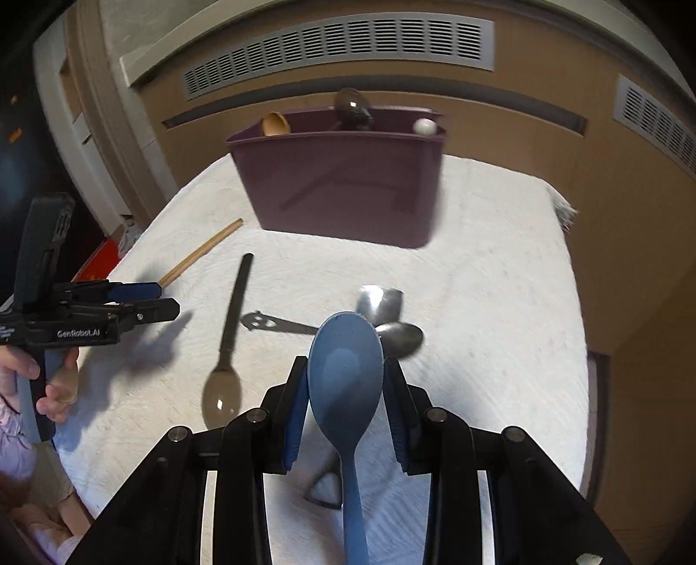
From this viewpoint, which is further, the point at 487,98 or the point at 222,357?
the point at 487,98

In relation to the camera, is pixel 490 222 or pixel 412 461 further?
pixel 490 222

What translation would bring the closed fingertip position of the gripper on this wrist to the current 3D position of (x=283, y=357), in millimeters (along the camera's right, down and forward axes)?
(-45, 7, 52)

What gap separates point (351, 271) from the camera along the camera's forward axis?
0.22 meters

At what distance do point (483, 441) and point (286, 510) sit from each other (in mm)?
122

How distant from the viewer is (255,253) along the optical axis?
251 mm

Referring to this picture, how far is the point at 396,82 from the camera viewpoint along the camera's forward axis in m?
0.29

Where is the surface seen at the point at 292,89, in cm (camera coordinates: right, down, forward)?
(-9.2, -35.1, 35.1)

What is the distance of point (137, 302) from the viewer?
0.531ft

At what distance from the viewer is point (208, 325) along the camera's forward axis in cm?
20.4

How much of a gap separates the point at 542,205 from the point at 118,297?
48.1 cm

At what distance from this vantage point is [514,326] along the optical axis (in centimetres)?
17.1

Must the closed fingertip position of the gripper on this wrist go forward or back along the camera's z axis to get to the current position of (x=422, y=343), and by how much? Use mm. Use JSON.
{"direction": "forward", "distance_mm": 45}

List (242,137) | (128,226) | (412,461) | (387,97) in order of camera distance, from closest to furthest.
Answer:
(412,461)
(242,137)
(387,97)
(128,226)

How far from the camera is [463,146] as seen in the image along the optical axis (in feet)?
1.08

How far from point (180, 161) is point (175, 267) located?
1.754 ft

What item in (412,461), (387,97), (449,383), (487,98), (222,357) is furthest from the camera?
(387,97)

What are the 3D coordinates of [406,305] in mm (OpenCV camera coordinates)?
(45, 8, 195)

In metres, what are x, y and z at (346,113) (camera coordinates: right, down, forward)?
(0.001, -0.171, 0.211)

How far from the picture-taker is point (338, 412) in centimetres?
9.9

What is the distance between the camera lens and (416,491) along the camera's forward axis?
0.12m

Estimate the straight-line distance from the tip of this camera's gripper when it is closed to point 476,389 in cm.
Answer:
8.8

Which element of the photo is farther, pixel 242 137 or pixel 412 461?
pixel 242 137

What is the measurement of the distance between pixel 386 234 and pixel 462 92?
26.7 centimetres

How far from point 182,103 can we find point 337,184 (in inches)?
21.89

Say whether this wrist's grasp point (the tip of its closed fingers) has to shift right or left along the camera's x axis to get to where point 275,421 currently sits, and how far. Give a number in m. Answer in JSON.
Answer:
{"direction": "left", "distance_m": 0.023}

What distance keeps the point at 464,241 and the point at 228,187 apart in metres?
0.33
